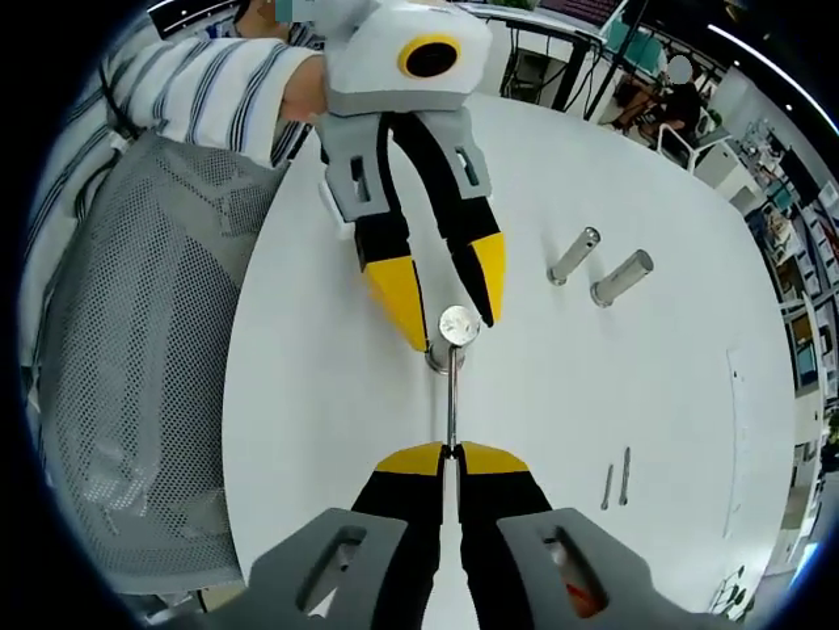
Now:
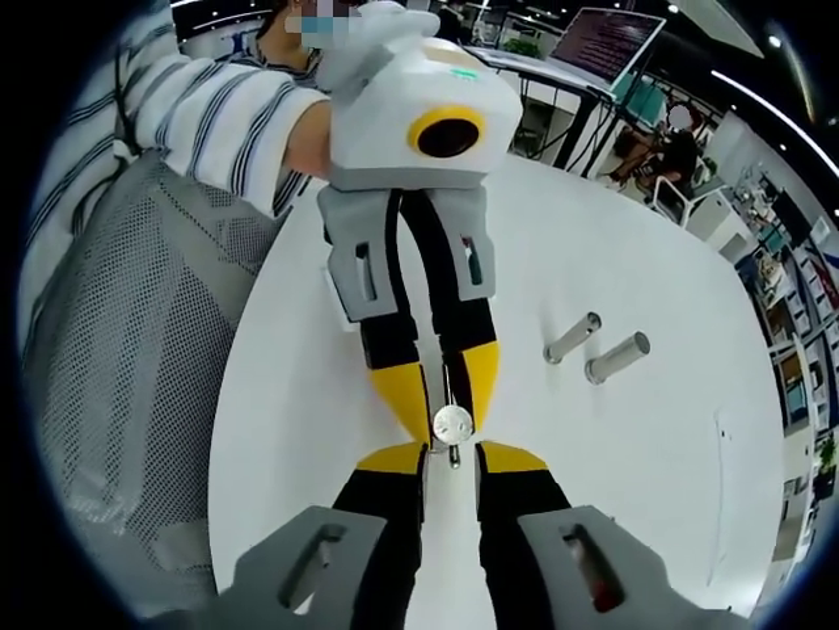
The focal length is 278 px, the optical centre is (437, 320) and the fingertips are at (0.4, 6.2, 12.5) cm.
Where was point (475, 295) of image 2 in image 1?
[474, 194]
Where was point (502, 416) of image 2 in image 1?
[511, 336]
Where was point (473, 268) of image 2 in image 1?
[470, 173]
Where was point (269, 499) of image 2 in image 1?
[285, 459]
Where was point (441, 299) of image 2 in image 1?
[443, 204]
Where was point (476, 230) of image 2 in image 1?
[465, 142]
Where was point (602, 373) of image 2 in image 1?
[608, 295]
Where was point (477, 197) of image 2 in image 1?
[462, 116]
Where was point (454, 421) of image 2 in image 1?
[461, 323]
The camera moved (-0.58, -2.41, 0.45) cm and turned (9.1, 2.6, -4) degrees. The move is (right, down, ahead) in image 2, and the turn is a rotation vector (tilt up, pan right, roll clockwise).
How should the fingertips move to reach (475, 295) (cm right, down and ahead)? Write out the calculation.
Match in image 1: (474, 194)
Lens distortion: too large to triangulate
Estimated depth ≈ 13.1 cm
Right of the camera = (x - centre x) · depth / focal length = (475 - 437) · 13.1 / 278 = 1.8 cm
Down from the camera = (y - centre y) · depth / focal length = (295 - 320) · 13.1 / 278 = -1.2 cm
Offset = (right, down, depth) - fingertips = (1.8, -1.2, 13.1) - (0.4, 6.2, 12.5) = (1.4, -7.4, 0.6) cm
Is that point where the fingertips would close? no
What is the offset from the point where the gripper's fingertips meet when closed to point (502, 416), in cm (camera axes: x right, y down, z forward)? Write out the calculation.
Match in image 1: (511, 336)
Lens distortion: too large to triangulate
Estimated depth ≈ 18.9 cm
Right of the camera ≈ 4.7 cm
Down from the camera ≈ 7.0 cm
Offset = (right, down, depth) - fingertips = (4.7, 7.0, 18.9) - (0.4, 6.2, 12.5) = (4.3, 0.8, 6.4) cm
Is that point where the fingertips would close? no
